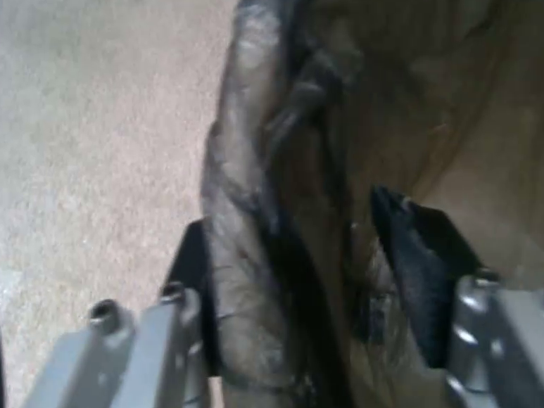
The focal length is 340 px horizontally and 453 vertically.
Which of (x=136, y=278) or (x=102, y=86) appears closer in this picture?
(x=136, y=278)

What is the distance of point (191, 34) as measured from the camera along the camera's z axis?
45.8cm

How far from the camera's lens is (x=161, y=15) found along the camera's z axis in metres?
0.475

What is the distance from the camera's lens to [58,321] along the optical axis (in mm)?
366

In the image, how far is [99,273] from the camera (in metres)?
0.377

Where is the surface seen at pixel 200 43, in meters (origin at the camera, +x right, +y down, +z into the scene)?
(-0.093, -0.156, 0.451)

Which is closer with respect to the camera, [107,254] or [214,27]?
[107,254]

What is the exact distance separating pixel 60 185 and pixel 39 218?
3.6 centimetres

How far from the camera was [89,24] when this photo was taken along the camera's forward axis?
48.9 cm

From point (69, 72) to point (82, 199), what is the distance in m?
0.152

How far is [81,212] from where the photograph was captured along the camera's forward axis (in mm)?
402

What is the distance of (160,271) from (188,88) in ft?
0.569

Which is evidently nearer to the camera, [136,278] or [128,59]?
[136,278]

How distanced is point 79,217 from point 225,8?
0.271 metres

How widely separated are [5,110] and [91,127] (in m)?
0.134

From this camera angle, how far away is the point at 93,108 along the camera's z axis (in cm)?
44.3

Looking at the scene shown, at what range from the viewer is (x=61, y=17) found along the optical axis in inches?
19.73

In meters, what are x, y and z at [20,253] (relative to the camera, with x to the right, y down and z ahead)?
(-0.286, 0.042, 0.396)

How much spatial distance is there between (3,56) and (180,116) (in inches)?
11.39

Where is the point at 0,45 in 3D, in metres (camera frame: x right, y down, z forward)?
(-0.388, -0.170, 0.499)

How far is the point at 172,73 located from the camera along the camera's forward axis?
17.34 inches
